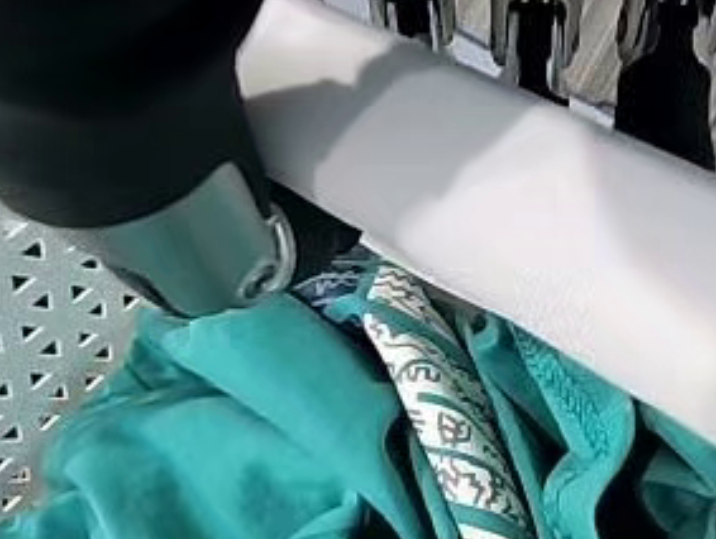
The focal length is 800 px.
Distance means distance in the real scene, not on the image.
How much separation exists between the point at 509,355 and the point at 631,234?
0.05m

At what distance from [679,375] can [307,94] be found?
5.5 centimetres

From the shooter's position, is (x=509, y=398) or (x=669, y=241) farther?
(x=509, y=398)

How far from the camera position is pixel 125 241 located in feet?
0.27

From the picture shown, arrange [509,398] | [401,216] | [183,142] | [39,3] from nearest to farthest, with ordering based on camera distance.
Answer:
1. [39,3]
2. [183,142]
3. [401,216]
4. [509,398]

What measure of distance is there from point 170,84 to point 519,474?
3.29 inches

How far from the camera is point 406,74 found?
0.10 metres

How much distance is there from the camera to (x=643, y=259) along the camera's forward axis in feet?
0.26

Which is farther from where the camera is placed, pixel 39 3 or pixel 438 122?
pixel 438 122

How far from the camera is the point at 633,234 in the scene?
0.08 metres

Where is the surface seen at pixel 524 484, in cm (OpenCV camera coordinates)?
(2.6, 3.3, 12.1)

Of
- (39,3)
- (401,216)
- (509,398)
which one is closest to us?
(39,3)

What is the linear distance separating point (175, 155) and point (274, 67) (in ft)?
0.11

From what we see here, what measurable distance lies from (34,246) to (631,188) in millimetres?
224

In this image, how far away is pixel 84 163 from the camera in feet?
0.22

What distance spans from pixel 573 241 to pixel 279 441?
8.5 centimetres

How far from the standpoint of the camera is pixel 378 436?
136 millimetres

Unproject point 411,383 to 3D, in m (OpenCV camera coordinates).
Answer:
(0.009, 0.019, 0.131)

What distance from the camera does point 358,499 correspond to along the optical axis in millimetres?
136

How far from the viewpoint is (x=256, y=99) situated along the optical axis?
0.336ft

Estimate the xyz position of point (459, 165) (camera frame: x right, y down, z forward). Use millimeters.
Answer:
(12, -12, 90)

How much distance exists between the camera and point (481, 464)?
12.3 centimetres

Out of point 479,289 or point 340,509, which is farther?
point 340,509
